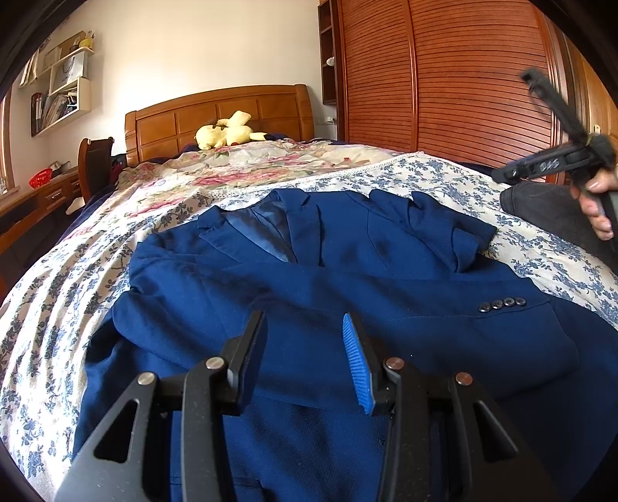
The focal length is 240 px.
At what distance from the camera does the surface at (204, 251) appear?
a. 12.8 inches
b. 8.3 inches
c. 19.8 inches
d. 30.7 inches
Answer: a. 12.8 inches
In this picture, how far from the camera is the surface at (279, 254)?
a. 11.6 inches
b. 69.2 inches
c. 21.1 inches
d. 38.2 inches
Answer: a. 11.6 inches
Which is nearer in depth, the surface at (397, 250) or the surface at (227, 230)?
a. the surface at (397, 250)
b. the surface at (227, 230)
Answer: a. the surface at (397, 250)
What is the depth separation between the surface at (133, 190) and the surface at (328, 74), the farther of the two?
a. 17.7 inches
b. 28.0 inches
c. 11.2 inches
Answer: b. 28.0 inches
Depth estimate for the surface at (380, 128), please.
a. 213.1 inches
b. 99.5 inches
c. 456.6 inches
d. 46.4 inches
Answer: d. 46.4 inches
